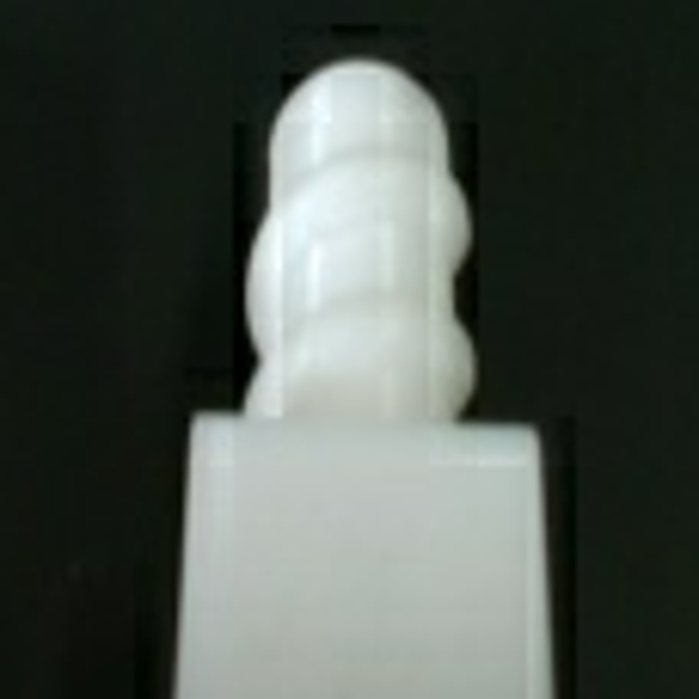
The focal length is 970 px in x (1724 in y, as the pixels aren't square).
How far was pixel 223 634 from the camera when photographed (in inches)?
3.14

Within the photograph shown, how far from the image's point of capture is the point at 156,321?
12.0 centimetres

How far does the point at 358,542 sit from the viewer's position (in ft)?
0.27

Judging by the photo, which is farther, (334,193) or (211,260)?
(211,260)

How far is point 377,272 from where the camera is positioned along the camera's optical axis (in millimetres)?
95

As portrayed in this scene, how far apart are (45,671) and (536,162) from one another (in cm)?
7.1

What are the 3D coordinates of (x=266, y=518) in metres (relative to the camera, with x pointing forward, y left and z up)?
(0.082, 0.007, -0.008)

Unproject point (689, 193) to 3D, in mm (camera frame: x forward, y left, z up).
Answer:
(128, -45, 12)

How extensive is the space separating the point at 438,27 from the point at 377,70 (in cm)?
3.3

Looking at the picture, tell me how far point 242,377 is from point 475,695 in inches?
1.91

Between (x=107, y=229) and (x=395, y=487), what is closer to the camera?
(x=395, y=487)

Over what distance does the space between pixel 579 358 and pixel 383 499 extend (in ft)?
0.15

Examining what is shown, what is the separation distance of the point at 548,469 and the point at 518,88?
0.102 feet

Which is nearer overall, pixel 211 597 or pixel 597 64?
pixel 211 597

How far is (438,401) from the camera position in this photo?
9.4cm

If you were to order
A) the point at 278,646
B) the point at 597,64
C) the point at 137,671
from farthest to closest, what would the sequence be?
the point at 597,64
the point at 137,671
the point at 278,646

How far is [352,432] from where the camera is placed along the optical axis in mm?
84

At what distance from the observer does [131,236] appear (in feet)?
0.41

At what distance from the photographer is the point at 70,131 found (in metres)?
0.13

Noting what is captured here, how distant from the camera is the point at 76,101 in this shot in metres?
0.13

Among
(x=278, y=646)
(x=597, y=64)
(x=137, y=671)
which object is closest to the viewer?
(x=278, y=646)

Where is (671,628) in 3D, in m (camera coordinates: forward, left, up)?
(0.113, -0.037, -0.018)
